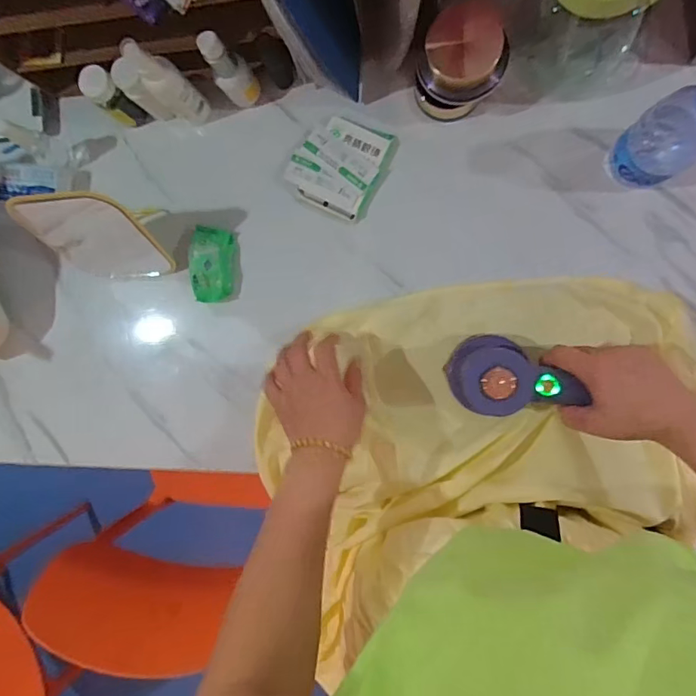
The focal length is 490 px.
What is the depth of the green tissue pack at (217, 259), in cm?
58.4
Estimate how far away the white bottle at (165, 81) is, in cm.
52.7
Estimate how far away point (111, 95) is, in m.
0.547
